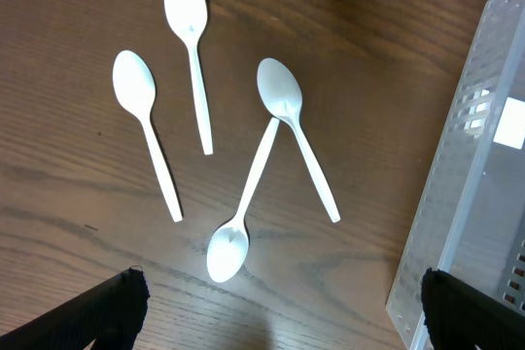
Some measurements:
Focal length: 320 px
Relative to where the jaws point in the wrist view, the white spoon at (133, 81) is 22 mm up.
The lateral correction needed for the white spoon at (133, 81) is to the left.
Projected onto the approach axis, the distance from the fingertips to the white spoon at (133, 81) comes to 230 mm.
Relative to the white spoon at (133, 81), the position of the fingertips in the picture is lower.
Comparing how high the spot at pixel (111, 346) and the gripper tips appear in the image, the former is lower.
